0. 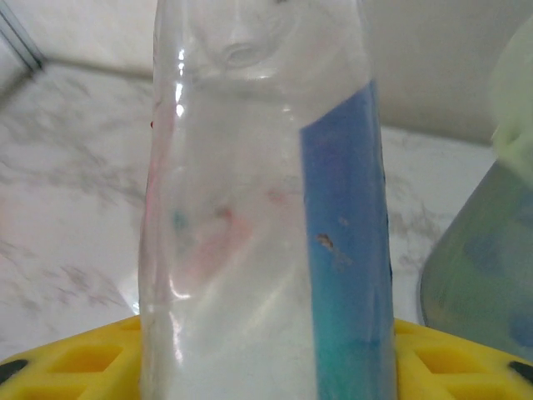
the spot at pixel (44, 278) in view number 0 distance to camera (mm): 389
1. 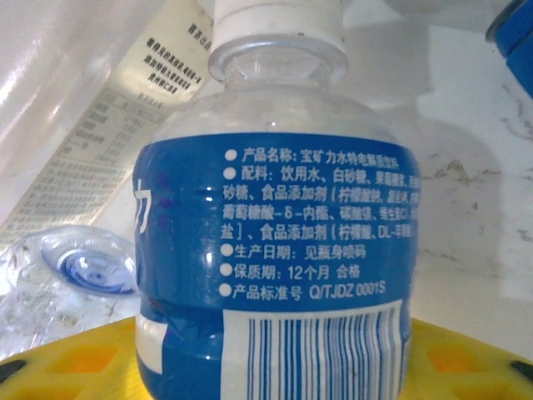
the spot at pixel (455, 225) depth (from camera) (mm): 99
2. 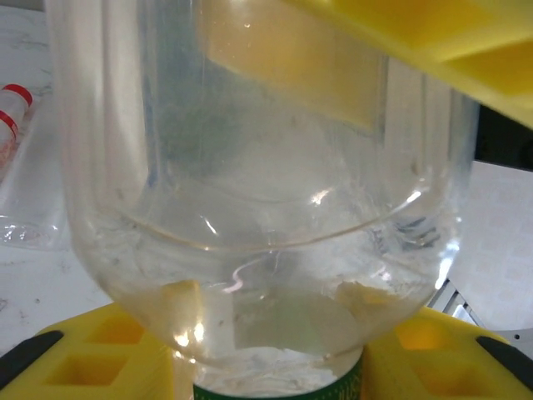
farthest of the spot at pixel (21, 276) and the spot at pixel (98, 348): spot at pixel (21, 276)
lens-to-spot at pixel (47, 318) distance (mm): 300
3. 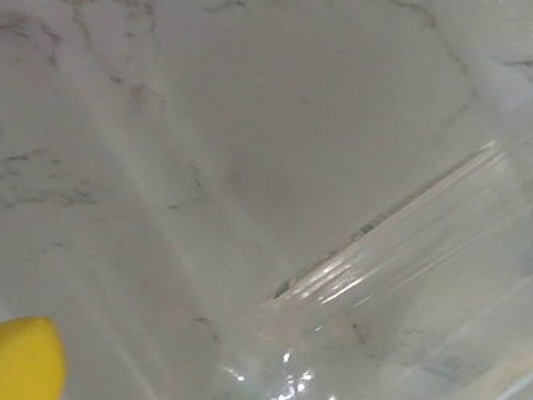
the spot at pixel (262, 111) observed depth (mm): 173
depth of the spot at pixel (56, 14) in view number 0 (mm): 538
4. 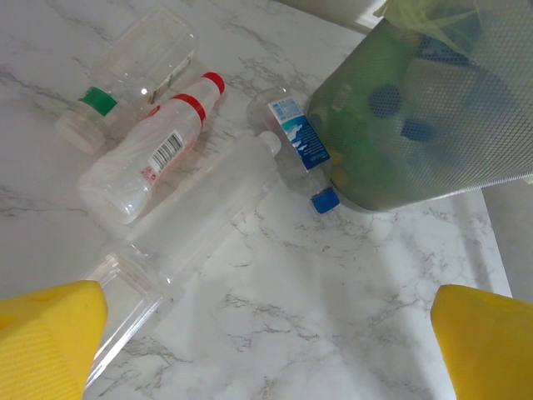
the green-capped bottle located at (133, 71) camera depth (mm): 309
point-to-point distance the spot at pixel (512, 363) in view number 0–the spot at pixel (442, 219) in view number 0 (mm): 371
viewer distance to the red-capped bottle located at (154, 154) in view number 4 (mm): 288
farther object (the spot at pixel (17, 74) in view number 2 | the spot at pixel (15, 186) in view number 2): spot at pixel (17, 74) in view number 2
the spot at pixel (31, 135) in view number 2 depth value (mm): 388
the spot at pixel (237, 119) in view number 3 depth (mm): 173
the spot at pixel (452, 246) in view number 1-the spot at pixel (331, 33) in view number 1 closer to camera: spot at pixel (331, 33) in view number 1
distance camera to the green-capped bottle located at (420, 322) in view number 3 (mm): 169
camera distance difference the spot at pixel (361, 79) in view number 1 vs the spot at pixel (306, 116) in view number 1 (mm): 55
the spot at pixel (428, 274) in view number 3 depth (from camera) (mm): 170
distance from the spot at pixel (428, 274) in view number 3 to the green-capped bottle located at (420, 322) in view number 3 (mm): 16
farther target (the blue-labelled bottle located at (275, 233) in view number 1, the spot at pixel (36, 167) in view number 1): spot at pixel (36, 167) in view number 1
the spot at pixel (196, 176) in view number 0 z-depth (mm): 77
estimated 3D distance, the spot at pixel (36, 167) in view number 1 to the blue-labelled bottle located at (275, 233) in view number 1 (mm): 76
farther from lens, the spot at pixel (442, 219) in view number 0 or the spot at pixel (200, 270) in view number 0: spot at pixel (442, 219) in view number 0
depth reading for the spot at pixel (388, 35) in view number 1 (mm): 105
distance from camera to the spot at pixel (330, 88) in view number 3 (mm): 174
